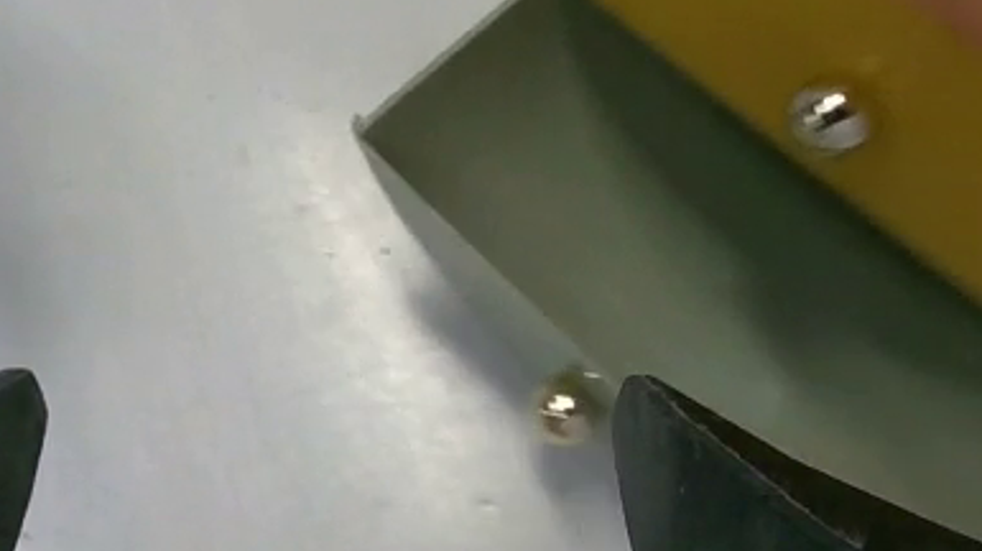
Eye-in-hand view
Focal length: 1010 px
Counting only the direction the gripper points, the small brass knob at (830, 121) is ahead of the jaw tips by 4 inches.
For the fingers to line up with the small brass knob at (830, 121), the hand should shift 5 inches to the right.
